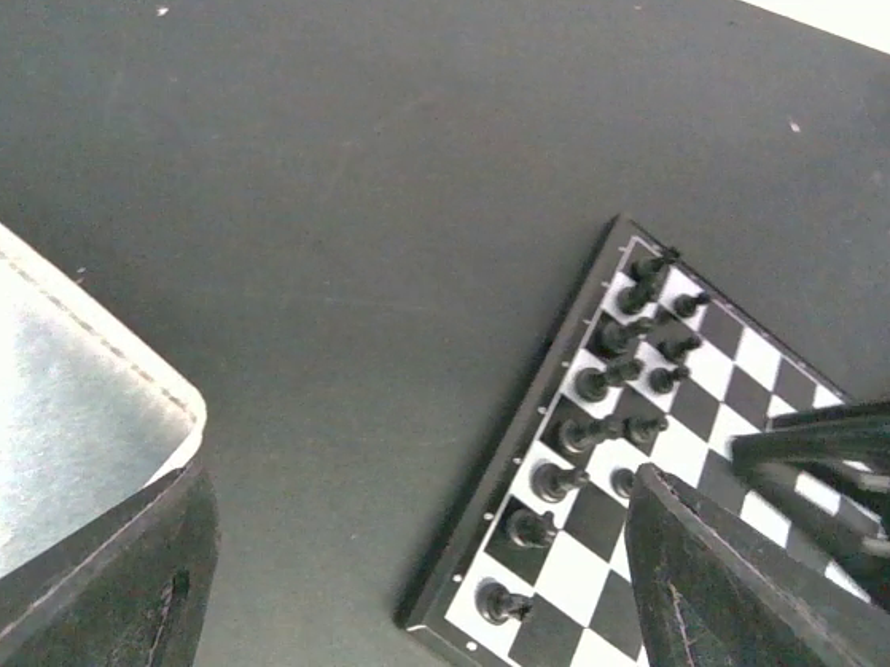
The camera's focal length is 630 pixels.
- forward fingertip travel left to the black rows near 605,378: 20 centimetres
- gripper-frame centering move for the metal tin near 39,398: left 16 centimetres, then down 8 centimetres
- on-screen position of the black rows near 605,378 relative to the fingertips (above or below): above
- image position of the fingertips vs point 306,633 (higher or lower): higher
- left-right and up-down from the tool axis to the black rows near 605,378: right 9 centimetres, then down 11 centimetres
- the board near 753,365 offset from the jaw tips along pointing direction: 27 centimetres
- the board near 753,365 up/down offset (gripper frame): down 14 centimetres
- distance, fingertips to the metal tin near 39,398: 23 centimetres
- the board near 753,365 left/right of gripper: right
